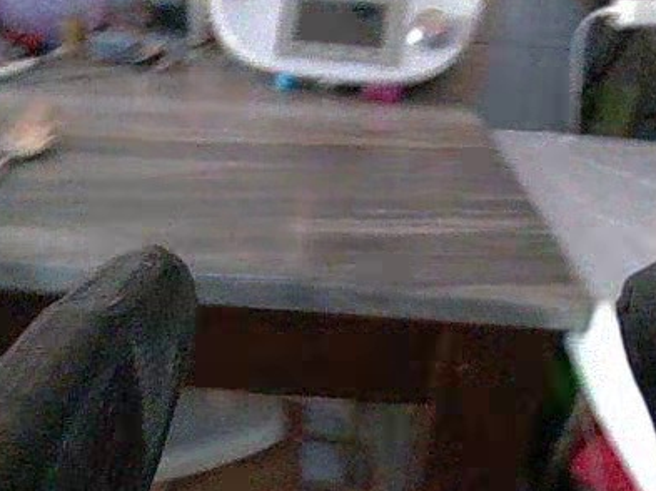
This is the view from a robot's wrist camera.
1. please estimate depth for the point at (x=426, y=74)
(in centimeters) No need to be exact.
65 cm
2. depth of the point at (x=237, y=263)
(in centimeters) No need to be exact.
33 cm
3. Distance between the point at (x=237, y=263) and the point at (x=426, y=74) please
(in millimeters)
387 mm
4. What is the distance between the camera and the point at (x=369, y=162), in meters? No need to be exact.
0.48 m
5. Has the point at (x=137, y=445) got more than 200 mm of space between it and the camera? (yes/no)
No
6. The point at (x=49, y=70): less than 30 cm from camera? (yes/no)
No
